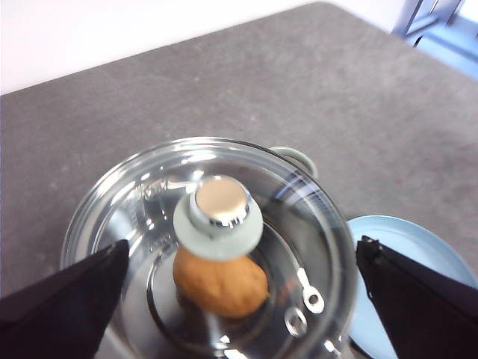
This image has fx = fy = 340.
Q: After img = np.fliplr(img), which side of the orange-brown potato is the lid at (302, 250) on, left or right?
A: left
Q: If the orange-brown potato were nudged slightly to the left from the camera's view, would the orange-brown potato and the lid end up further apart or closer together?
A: further apart
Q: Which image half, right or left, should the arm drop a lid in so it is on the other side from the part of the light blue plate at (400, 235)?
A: left
